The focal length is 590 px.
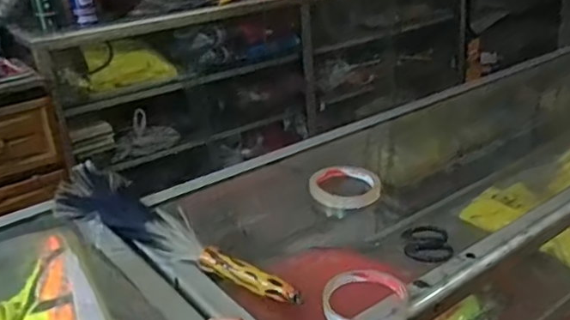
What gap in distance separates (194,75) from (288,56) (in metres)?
0.424

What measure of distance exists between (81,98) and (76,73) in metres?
0.080

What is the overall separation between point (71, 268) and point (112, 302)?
58mm

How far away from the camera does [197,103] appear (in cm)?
217.6

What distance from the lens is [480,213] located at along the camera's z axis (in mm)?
1116

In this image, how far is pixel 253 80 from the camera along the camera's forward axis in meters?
2.420

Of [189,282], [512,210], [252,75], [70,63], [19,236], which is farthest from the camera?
[252,75]

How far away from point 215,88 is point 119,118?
0.459 meters

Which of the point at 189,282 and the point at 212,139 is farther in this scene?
the point at 212,139

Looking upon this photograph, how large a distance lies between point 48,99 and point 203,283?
1233mm

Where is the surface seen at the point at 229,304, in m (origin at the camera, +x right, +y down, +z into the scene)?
(-0.054, 0.141, 0.578)

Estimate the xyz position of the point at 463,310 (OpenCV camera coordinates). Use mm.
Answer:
(218, 184, 711)

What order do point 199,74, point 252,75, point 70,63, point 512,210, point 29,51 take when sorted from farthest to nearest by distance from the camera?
point 252,75 > point 199,74 > point 70,63 > point 29,51 > point 512,210

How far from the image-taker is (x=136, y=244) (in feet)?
2.191

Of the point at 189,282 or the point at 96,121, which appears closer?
the point at 189,282

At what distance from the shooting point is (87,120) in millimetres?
1940

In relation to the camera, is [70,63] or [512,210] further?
[70,63]

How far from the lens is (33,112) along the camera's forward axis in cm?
165.6

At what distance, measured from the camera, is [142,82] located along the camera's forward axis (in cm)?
196.2

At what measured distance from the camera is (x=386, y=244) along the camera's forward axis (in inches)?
26.02

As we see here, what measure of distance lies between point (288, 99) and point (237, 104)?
0.217 meters

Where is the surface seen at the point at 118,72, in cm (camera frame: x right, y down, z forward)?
(-53.9, -28.5, 194.3)

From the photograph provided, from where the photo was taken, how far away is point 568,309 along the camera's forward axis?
3.833 feet
